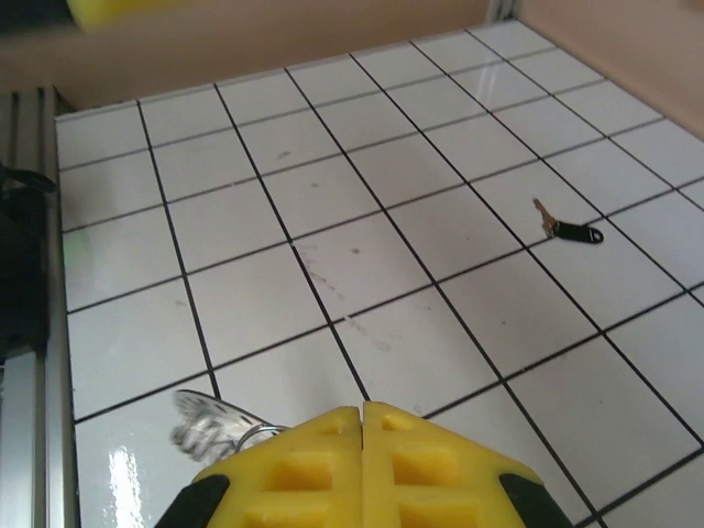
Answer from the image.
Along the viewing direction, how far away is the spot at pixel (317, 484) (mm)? 72
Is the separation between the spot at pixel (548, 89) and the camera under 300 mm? No.
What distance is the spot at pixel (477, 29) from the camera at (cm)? 68.9
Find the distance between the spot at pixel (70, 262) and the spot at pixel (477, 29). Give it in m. 0.663
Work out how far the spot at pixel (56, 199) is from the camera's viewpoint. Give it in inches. 17.4
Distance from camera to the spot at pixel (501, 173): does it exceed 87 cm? No.
